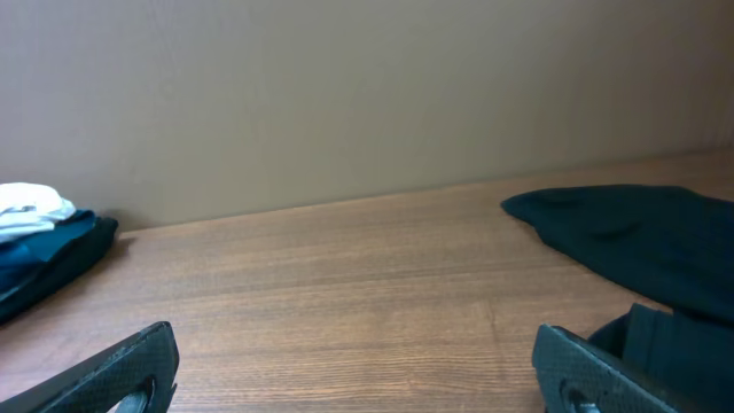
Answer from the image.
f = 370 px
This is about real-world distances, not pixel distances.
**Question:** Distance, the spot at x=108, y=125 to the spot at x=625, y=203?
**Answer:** 30.0 inches

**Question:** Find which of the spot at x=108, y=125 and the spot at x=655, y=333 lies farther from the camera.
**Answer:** the spot at x=108, y=125

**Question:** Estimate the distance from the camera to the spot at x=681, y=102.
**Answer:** 20.9 inches

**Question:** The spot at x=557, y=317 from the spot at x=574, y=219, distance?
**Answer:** 5.8 inches

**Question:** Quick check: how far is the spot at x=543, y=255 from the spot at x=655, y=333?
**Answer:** 6.0 inches

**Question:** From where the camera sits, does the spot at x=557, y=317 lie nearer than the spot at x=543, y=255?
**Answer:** yep

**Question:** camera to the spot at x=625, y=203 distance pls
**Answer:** 16.6 inches

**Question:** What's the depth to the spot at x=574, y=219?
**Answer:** 17.0 inches

